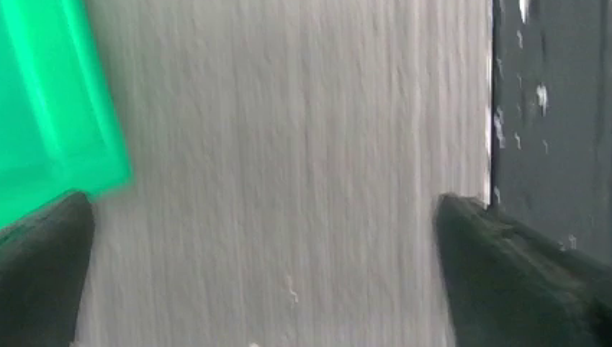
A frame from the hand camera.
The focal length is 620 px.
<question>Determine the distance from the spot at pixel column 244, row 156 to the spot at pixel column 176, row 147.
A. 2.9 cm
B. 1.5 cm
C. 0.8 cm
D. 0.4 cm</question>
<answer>A</answer>
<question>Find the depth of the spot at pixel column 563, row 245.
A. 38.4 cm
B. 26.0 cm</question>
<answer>B</answer>
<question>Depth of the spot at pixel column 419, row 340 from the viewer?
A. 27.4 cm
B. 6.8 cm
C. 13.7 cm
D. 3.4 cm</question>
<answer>A</answer>
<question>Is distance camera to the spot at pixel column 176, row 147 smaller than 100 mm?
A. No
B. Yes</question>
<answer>A</answer>
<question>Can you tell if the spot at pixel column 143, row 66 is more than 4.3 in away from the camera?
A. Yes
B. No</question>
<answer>A</answer>
